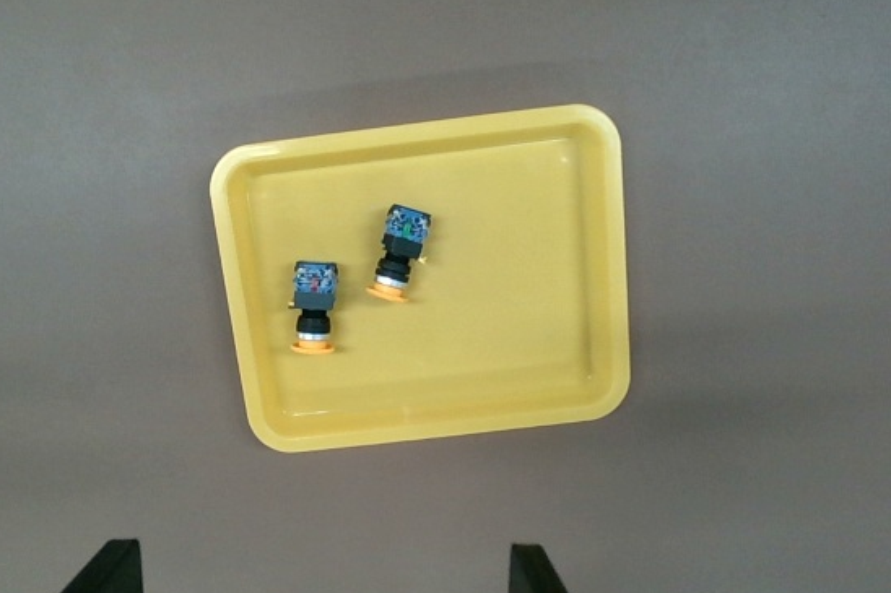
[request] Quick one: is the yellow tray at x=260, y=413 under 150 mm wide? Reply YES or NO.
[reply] NO.
